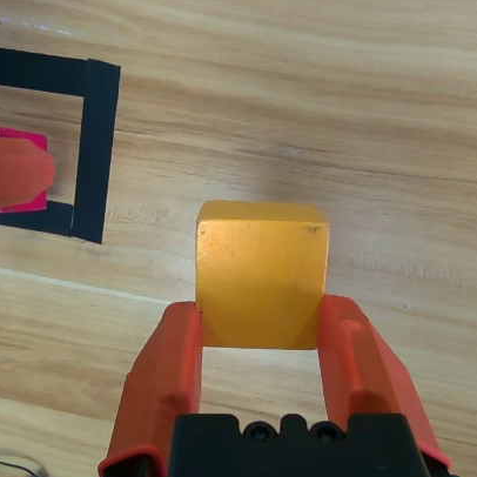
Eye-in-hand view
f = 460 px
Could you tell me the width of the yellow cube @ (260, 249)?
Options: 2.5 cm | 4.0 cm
4.0 cm
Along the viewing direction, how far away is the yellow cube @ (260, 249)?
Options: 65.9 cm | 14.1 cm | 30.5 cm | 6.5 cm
14.1 cm
